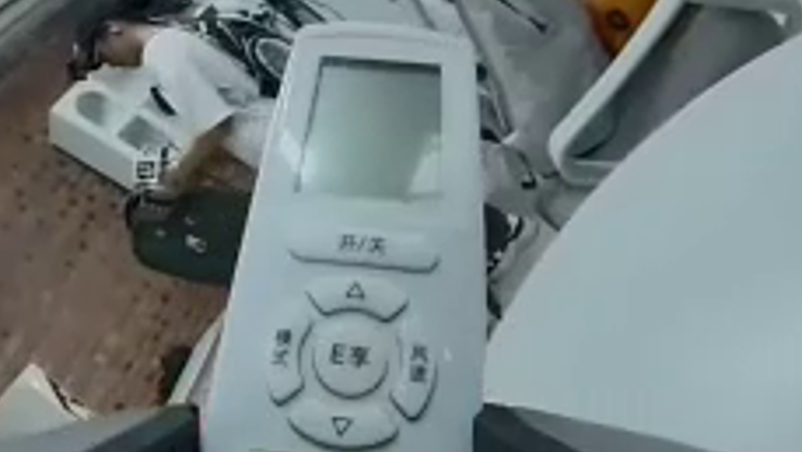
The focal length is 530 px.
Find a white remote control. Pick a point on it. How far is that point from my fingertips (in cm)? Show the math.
Where the fingertips would meet: at (312, 407), depth ≈ 10.7 cm
White remote control: at (334, 422), depth ≈ 9.1 cm
Forward = object depth - fingertip depth = 9.1 - 10.7 = -1.6 cm
Right of the fingertips ≈ 0.5 cm
Down from the fingertips ≈ -0.5 cm
Distance = sqrt(forward^2 + right^2 + down^2) = sqrt((-1.6)^2 + 0.5^2 + (-0.5)^2) = 1.7 cm
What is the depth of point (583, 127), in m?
0.627
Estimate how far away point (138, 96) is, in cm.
275.1
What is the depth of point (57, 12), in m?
3.096
